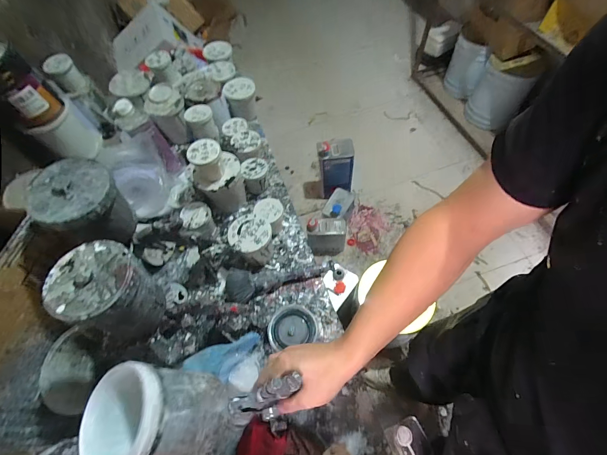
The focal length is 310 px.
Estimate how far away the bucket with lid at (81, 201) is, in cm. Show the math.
Edges: (26, 213), (134, 213)
True size ~ 15.7 cm
Size in pixels = 134 - 26 = 108 px
Depth = focal length * true size / size in pixels = 310 * 15.7 / 108 = 45.1 cm
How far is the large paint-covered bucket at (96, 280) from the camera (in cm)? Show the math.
Edges: (41, 293), (165, 294)
True size ~ 15.9 cm
Size in pixels = sqrt((165 - 41)**2 + (294 - 293)**2) = 124 px
Depth = focal length * true size / size in pixels = 310 * 15.9 / 124 = 39.8 cm
